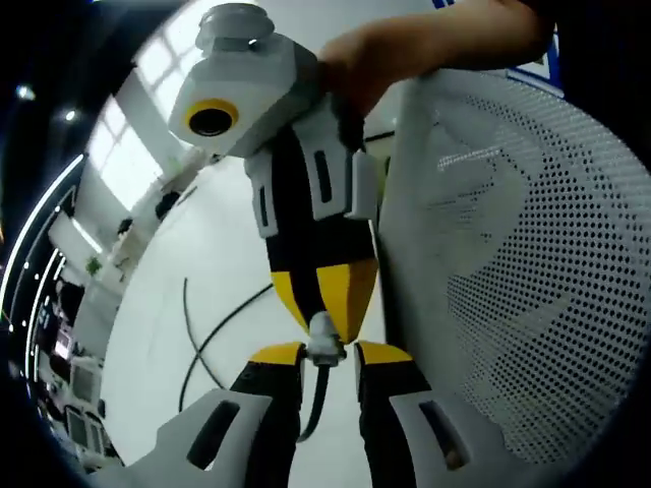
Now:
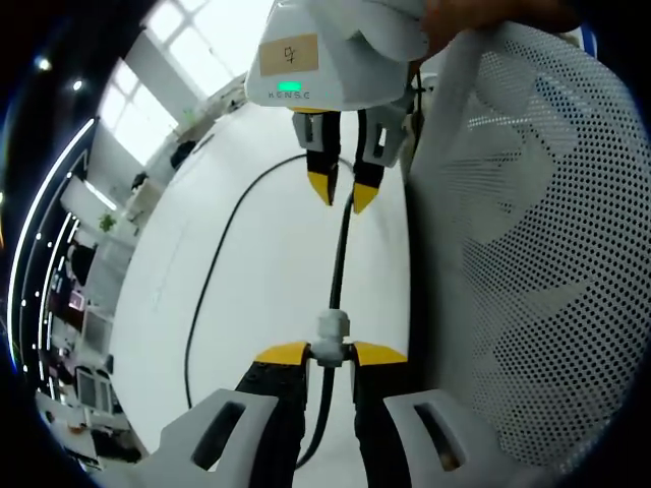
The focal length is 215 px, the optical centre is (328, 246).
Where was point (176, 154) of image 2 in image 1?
[161, 203]
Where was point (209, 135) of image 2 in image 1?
[192, 187]
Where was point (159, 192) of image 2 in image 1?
[145, 240]
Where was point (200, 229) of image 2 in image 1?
[187, 282]
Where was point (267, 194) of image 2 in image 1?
[248, 250]
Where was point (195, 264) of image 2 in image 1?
[184, 316]
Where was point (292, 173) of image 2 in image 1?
hidden
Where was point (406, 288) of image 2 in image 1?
[379, 330]
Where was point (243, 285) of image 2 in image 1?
[230, 336]
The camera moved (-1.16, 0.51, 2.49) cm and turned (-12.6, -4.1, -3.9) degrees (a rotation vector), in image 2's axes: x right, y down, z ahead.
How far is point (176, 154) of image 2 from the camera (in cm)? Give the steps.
Match in image 1: (161, 203)
Lens distortion: too large to triangulate
Depth ≈ 111.4 cm
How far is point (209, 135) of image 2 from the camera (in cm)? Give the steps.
Match in image 1: (192, 187)
Lens distortion: too large to triangulate
Depth ≈ 106.3 cm
